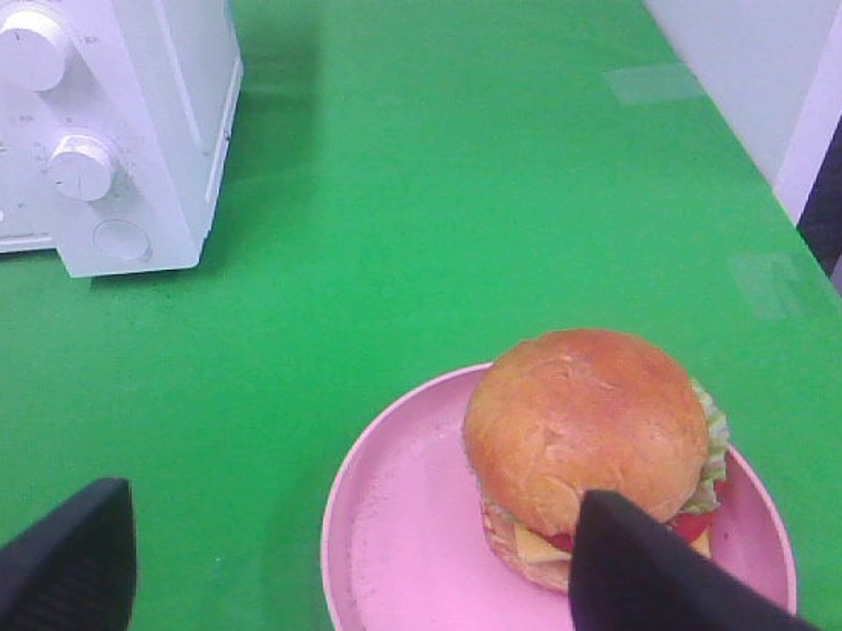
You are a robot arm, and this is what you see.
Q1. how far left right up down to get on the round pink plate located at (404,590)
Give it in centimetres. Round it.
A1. 3 to the right and 17 down

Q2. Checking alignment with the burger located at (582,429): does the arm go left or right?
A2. right

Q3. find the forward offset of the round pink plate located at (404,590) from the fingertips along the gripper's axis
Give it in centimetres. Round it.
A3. 19

